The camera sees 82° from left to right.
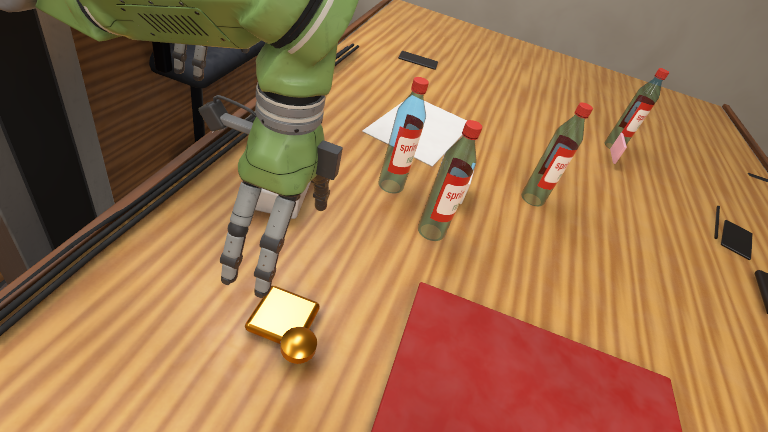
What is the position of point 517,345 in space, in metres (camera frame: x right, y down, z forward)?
(0.224, 0.217, 0.737)

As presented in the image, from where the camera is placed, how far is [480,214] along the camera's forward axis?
998mm

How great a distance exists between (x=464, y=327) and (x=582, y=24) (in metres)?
2.793

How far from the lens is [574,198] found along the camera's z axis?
1132mm

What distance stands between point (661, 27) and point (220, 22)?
3.187m

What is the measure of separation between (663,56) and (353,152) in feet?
8.873

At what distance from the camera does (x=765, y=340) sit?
895 mm

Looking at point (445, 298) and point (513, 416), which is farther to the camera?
point (445, 298)

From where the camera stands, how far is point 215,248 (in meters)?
0.764

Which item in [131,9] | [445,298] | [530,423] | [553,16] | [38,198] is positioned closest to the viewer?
[131,9]

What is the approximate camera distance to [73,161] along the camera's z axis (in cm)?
105.3

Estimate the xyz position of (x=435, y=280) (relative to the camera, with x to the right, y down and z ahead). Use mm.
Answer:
(96, 120, 821)

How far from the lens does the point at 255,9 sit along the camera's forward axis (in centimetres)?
30.3

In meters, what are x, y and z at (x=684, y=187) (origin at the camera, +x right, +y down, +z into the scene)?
(0.894, -0.085, 1.307)

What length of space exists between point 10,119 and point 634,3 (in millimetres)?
3126

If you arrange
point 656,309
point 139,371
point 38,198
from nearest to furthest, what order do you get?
point 139,371
point 656,309
point 38,198

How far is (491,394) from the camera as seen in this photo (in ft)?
2.166

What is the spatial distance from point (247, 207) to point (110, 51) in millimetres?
1368

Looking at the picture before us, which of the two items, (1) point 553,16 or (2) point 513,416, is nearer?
(2) point 513,416

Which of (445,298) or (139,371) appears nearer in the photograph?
(139,371)

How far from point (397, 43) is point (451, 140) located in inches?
25.54

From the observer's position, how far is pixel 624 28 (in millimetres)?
2793

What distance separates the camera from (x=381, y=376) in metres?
0.656
